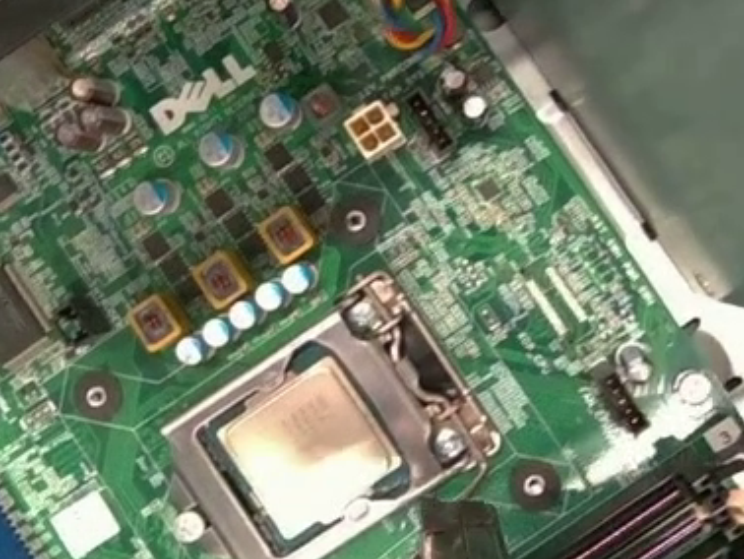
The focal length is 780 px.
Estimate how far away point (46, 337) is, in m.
0.19
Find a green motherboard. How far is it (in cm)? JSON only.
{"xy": [48, 282], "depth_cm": 18.7}
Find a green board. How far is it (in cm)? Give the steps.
Position in the image: (495, 239)
Endpoints: (3, 497), (536, 115)
Apparent span = sqrt((536 - 3)^2 + (497 - 115)^2) = 656 px
Real span ≈ 15.7 cm
Depth = focal length * real span / apparent span = 780 * 15.7 / 656 = 18.7 cm
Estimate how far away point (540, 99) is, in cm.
19.2
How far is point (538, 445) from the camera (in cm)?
18.3
